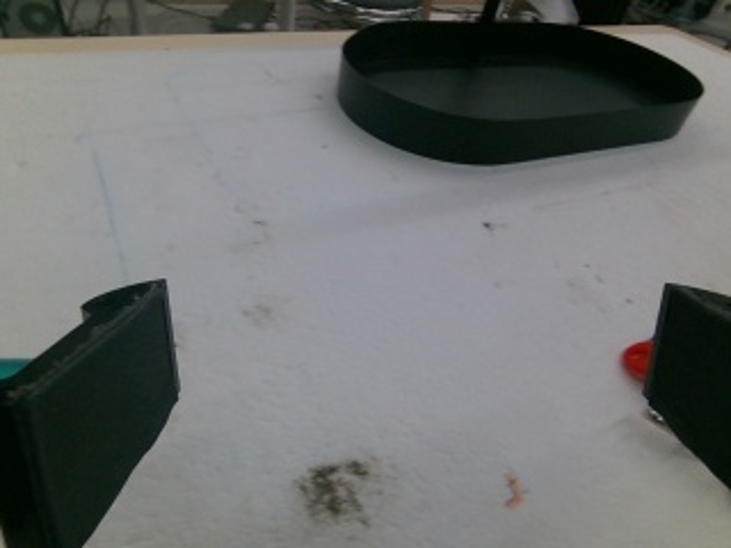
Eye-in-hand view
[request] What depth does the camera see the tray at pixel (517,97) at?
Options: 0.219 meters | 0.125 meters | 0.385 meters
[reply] 0.385 meters
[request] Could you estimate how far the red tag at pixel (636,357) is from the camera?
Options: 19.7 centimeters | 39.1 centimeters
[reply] 19.7 centimeters
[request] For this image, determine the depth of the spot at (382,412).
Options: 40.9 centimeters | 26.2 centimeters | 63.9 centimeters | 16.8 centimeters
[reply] 16.8 centimeters
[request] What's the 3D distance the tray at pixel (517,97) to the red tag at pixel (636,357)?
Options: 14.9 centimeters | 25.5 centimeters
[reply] 25.5 centimeters
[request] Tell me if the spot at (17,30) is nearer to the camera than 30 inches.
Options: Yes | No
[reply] No
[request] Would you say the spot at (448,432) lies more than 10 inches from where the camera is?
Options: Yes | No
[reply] No
